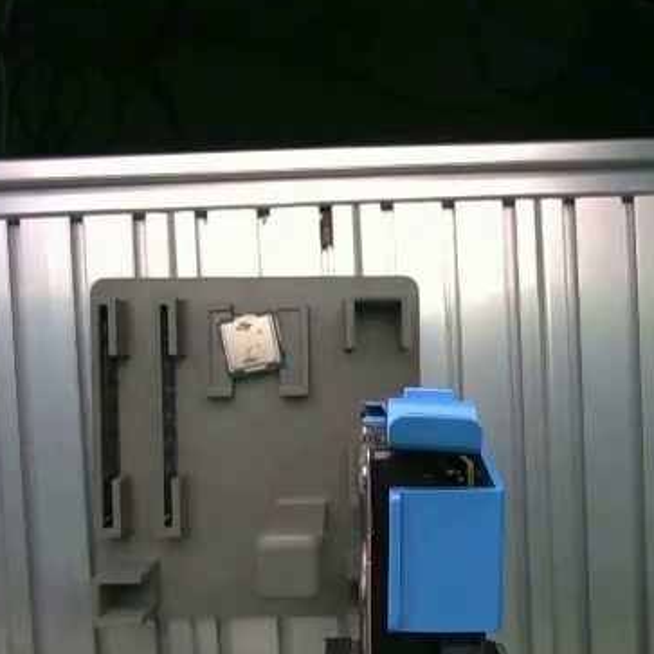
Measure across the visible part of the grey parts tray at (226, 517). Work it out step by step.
Physical size ≈ 21.6 cm
Edges: (255, 278), (255, 615)
Size in the image = 615 - 278 = 337 px
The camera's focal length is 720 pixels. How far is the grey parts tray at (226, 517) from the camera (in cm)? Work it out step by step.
Depth = focal length * physical size / size in the image = 720 * 21.6 / 337 = 46.1 cm
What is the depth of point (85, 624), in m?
0.461
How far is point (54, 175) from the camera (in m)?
0.448
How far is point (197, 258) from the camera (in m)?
0.458
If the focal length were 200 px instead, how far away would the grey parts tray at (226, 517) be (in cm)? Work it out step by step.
Depth = focal length * physical size / size in the image = 200 * 21.6 / 337 = 12.8 cm
